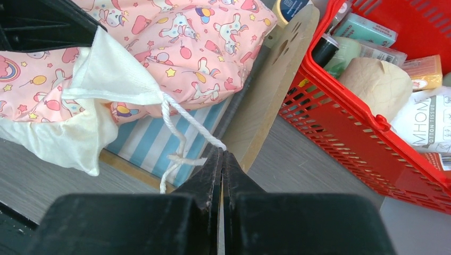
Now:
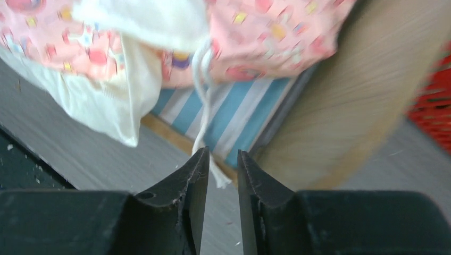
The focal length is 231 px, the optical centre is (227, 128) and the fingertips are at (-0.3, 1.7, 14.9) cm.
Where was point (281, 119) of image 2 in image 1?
[221, 134]
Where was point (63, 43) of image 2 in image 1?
[33, 102]
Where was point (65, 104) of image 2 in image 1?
[36, 149]
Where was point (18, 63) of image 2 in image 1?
out of view
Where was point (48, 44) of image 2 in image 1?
[21, 104]
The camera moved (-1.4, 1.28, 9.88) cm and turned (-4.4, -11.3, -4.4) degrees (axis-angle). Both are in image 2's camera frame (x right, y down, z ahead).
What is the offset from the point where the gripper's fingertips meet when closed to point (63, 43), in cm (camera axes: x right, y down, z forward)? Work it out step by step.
Match in image 1: (33, 102)
Lens distortion: small
Without the rotation = (33, 102) rotated by (4.4, 11.3, 4.4) degrees = (101, 77)
Shift in x = 101 - 63 = 38 px
Pixels from centre = 101 - 227 = -126 px
Depth = (focal length * move right - pixels from centre * move ahead) / shift = (231 * (-1.4) - (-126) * 9.88) / 38 = (-323.4 - (-1244.88)) / 38 = 921.48 / 38 = 24.2 cm
Right of the camera: about -17.5 cm
Down from the camera: about -9.0 cm
From the fingertips = (right, down, depth) - fingertips = (-17.5, -9.0, 24.2) - (-0.3, 1.7, 14.9) = (-17.2, -10.7, 9.3) cm
Between the fingers? no
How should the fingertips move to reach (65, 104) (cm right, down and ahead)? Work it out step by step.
Match in image 1: (36, 149)
Lens distortion: small
Without the rotation = (36, 149) rotated by (4.4, 11.3, 4.4) degrees = (103, 118)
Shift in x = 103 - 65 = 38 px
Pixels from centre = 103 - 227 = -124 px
Depth = (focal length * move right - pixels from centre * move ahead) / shift = (231 * (-1.4) - (-124) * 9.88) / 38 = (-323.4 - (-1225.12)) / 38 = 901.72 / 38 = 23.7 cm
Right of the camera = (x - centre x) * depth / focal length = (65 - 227) * 23.7 / 231 = -16.6 cm
Down from the camera = (y - centre y) * depth / focal length = (104 - 128) * 23.7 / 231 = -2.5 cm
From the fingertips = (right, down, depth) - fingertips = (-16.6, -2.5, 23.7) - (-0.3, 1.7, 14.9) = (-16.3, -4.2, 8.8) cm
Between the fingers? no
